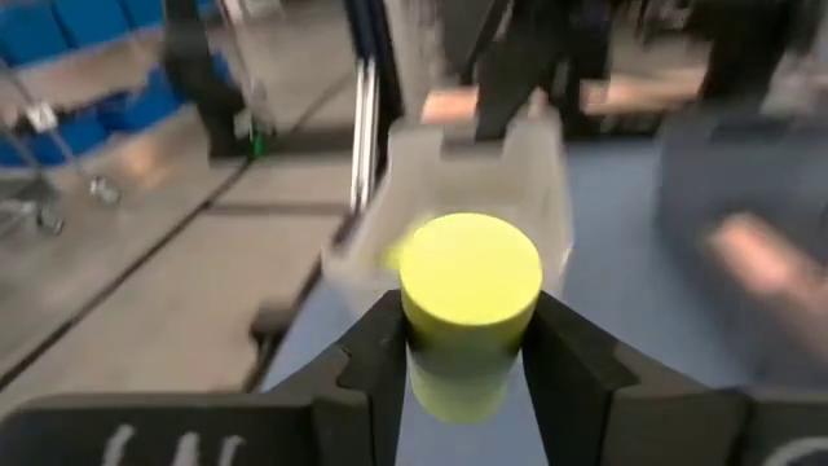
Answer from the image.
The yellow-green cylinder is roughly 25 millimetres across.
The camera sees the yellow-green cylinder at a depth of 81 millimetres.
